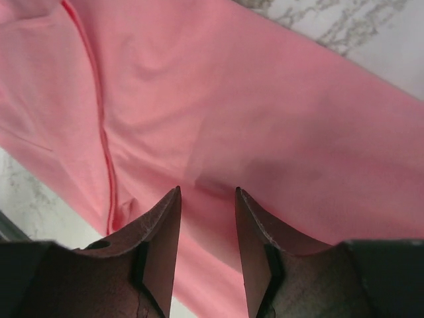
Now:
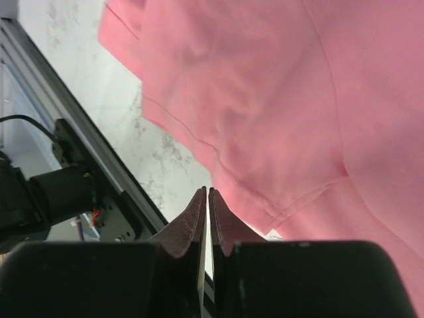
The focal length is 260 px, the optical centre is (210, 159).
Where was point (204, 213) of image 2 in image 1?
on the gripper
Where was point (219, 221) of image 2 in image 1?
on the gripper
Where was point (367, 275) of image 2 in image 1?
on the gripper
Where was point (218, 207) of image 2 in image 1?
on the gripper
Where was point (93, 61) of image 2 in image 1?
out of view
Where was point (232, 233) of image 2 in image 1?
on the gripper
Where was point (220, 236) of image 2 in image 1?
on the gripper
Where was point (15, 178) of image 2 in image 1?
out of view
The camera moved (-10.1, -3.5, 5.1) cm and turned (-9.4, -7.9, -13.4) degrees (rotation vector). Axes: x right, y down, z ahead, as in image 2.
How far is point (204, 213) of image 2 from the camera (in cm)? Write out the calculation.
Same point in image 1: it moves with the camera, so can't triangulate
Estimated depth: about 10.9 cm
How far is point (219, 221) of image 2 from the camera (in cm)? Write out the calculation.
Same point in image 1: it moves with the camera, so can't triangulate
Estimated depth: about 9.6 cm
